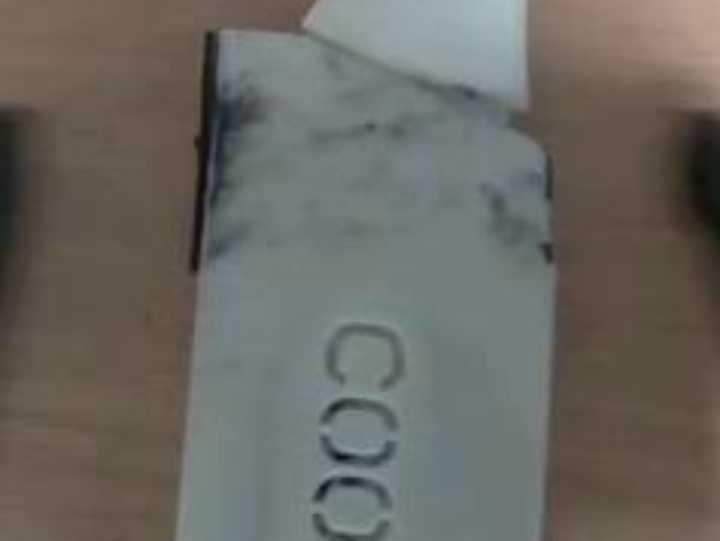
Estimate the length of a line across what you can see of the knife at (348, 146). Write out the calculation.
Real span ≈ 4.6 cm
Endpoints: (201, 138), (547, 159)
Span in the image = √((547 - 201)² + (159 - 138)²) = 347 px
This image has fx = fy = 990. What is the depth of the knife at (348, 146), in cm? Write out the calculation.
Distance = focal length · real span / span in the image = 990 · 4.6 / 347 = 13.1 cm
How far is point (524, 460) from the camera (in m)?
0.127
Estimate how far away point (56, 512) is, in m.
0.138
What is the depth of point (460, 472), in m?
0.126
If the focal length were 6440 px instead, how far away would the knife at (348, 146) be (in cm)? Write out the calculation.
Distance = focal length · real span / span in the image = 6440 · 4.6 / 347 = 85.4 cm
